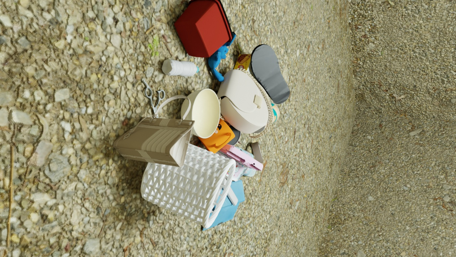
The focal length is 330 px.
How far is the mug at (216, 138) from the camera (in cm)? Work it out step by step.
Endpoints: (205, 147), (229, 127)
Physical size ≈ 10.2 cm
Apparent size = √((229 - 205)² + (147 - 127)²) = 31 px
Distance from the camera = focal length × physical size / apparent size = 330 × 10.2 / 31 = 108.6 cm
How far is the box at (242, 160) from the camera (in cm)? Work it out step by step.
Endpoints: (219, 154), (257, 142)
Physical size ≈ 14.3 cm
Apparent size = √((257 - 219)² + (154 - 142)²) = 40 px
Distance from the camera = focal length × physical size / apparent size = 330 × 14.3 / 40 = 118.0 cm
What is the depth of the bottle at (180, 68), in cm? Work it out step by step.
Endpoints: (162, 66), (198, 70)
Physical size ≈ 10.6 cm
Apparent size = √((198 - 162)² + (70 - 66)²) = 36 px
Distance from the camera = focal length × physical size / apparent size = 330 × 10.6 / 36 = 97.2 cm
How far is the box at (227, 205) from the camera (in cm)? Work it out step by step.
Endpoints: (240, 179), (216, 225)
Physical size ≈ 19.6 cm
Apparent size = √((240 - 216)² + (225 - 179)²) = 52 px
Distance from the camera = focal length × physical size / apparent size = 330 × 19.6 / 52 = 124.4 cm
